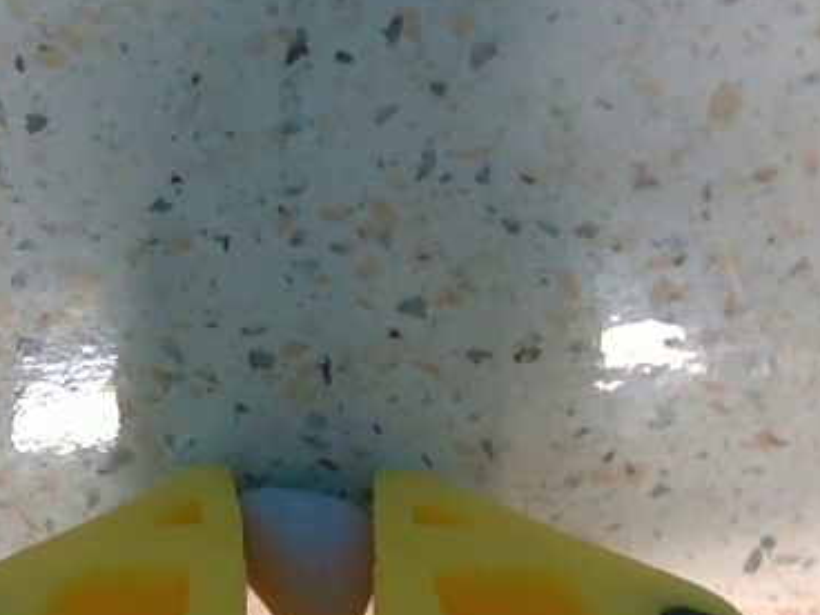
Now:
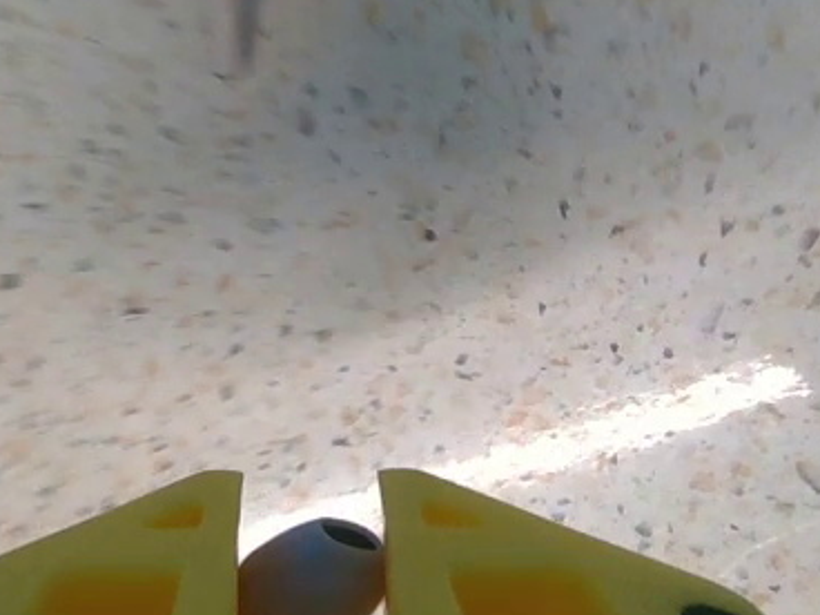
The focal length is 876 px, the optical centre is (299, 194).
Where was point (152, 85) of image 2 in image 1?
out of view
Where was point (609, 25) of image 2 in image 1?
out of view
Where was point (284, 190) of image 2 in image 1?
out of view
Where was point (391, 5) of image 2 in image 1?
out of view
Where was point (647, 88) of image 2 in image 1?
out of view
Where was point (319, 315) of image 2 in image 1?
out of view
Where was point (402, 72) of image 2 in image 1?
out of view
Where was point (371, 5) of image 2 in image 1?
out of view
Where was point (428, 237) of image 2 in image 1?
out of view
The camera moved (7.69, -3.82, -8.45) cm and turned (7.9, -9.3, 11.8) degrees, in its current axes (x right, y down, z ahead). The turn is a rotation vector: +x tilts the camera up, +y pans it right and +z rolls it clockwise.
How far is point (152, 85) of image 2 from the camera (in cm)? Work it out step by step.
Match in image 1: out of view, so can't triangulate
Depth by eye ~ 14.8 cm
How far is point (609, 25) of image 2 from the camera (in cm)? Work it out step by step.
Match in image 1: out of view, so can't triangulate
Depth by eye ~ 13.4 cm
